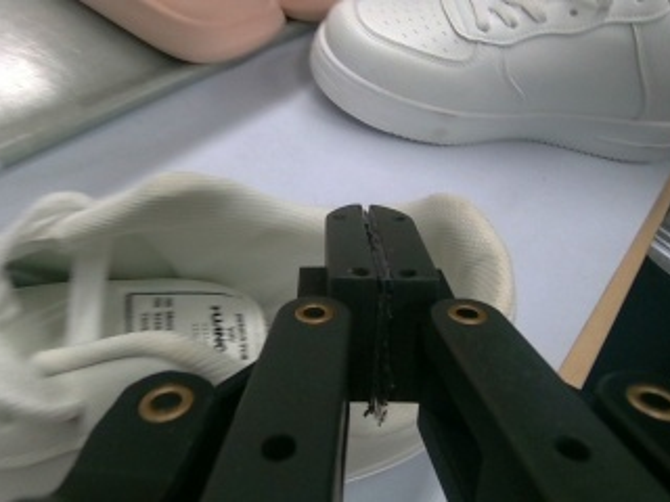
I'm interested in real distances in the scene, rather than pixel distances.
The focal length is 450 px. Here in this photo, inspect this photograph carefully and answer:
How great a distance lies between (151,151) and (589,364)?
0.259 metres

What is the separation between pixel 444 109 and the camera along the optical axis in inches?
10.77

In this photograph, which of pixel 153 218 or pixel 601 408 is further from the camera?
pixel 153 218

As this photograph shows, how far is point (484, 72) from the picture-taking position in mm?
260

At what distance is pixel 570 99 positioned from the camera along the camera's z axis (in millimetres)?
278

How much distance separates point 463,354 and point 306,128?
0.778ft

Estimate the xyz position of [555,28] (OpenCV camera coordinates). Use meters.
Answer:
(0.123, -0.124, 0.251)

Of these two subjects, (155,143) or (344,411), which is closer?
(344,411)

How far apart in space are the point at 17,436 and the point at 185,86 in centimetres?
23.9

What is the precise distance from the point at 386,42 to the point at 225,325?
0.626ft

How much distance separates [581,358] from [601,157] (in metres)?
0.173

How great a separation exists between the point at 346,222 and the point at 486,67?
0.637ft

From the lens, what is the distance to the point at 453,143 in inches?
11.75

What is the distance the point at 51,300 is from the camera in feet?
0.369

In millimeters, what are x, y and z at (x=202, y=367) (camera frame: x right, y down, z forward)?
(-36, 31, 121)

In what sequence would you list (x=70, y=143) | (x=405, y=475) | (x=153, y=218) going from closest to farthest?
1. (x=153, y=218)
2. (x=405, y=475)
3. (x=70, y=143)

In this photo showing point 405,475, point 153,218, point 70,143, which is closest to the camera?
point 153,218

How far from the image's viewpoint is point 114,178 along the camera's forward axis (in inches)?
9.21

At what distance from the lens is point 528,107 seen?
0.280 meters

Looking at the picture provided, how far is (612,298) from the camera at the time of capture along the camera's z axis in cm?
25.9

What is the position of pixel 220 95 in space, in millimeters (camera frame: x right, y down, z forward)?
(-72, -99, 285)

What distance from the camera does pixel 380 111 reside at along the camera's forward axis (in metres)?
0.279

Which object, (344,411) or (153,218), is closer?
(344,411)
